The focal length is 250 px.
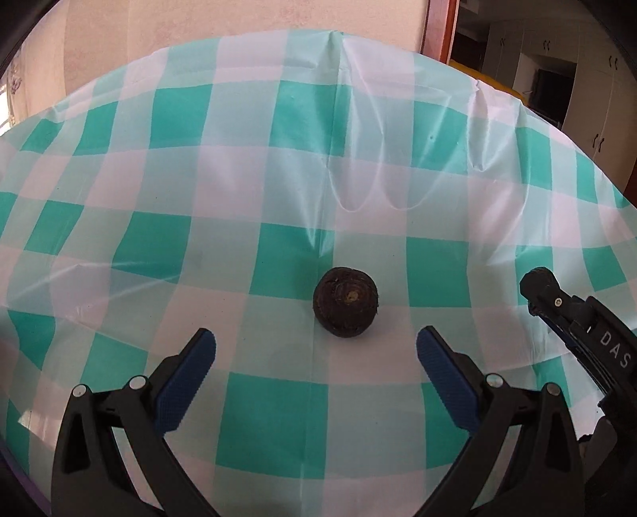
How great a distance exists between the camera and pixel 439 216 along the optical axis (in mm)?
180

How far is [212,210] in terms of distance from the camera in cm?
17.5

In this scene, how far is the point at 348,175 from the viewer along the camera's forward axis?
174 millimetres

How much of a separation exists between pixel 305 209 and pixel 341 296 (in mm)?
75

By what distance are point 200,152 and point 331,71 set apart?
0.119 metres

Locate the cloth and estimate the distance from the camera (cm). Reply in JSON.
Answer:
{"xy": [238, 198], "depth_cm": 17.4}

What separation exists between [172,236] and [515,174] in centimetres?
29.9

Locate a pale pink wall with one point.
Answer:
(238, 24)

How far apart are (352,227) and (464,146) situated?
0.403 ft

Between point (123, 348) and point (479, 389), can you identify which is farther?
point (123, 348)

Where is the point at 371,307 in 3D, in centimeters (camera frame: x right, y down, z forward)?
(3.1, 2.7, 13.8)

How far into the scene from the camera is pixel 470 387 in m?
0.060

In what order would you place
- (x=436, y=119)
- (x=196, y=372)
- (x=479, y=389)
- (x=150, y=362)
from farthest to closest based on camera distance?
(x=436, y=119) > (x=150, y=362) > (x=196, y=372) > (x=479, y=389)

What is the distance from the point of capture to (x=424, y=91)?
0.148 m

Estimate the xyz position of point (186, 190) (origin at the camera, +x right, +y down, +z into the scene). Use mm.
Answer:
(-104, -56, 170)

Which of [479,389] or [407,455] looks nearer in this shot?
[479,389]

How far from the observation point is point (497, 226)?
0.171m

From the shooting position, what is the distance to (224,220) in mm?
177

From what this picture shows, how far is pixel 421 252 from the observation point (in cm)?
18.2
